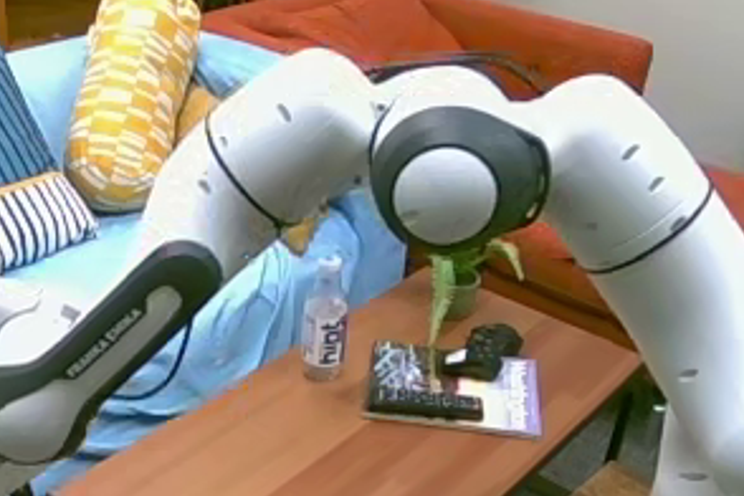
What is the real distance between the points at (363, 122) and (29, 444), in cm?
36.9
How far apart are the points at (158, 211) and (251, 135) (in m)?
0.096
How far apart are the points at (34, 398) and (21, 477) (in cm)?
24.0
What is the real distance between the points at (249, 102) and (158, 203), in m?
0.106
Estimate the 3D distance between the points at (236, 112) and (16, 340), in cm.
26.9
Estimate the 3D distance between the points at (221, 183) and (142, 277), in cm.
9.3
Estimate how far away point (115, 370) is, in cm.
80.8
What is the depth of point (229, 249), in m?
0.785
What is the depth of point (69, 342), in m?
0.794
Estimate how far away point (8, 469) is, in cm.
101.1
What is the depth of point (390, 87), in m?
0.762
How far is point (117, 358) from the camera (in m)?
0.801
